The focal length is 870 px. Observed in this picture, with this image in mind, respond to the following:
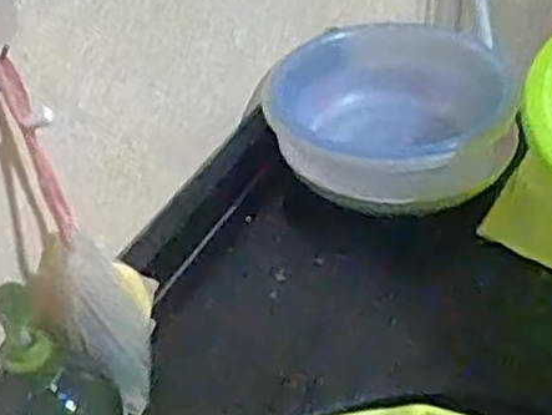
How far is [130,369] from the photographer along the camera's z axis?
527 mm

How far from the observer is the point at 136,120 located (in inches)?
24.48

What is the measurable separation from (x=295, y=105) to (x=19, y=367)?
396 mm

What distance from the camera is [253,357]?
25.55 inches

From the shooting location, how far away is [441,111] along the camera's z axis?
32.03 inches

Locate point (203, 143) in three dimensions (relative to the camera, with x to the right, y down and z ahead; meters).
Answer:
(-0.058, -0.051, 0.699)

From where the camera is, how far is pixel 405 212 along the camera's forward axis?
0.677 meters

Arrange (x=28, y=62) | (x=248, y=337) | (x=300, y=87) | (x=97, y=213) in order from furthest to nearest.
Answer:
(x=300, y=87) > (x=248, y=337) > (x=97, y=213) > (x=28, y=62)

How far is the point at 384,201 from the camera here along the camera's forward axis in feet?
2.221

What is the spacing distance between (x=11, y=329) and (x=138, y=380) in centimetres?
11.0

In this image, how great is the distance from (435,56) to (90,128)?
361mm

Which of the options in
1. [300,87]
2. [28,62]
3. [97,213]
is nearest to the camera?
[28,62]

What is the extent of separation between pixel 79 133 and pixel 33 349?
0.157 metres

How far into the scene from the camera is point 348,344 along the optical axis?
0.644 m

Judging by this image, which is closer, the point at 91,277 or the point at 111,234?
the point at 91,277

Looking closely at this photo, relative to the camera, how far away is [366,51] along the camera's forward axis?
2.612 ft

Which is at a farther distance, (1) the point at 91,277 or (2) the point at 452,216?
(2) the point at 452,216

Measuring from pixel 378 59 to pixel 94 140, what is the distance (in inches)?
12.79

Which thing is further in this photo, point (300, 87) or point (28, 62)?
point (300, 87)

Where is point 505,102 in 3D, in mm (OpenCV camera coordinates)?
(206, -94, 793)

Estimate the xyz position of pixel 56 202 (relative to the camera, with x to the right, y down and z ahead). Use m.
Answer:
(-0.131, -0.003, 0.516)

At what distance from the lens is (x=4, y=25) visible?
1.548ft

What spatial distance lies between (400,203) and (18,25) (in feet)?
1.058
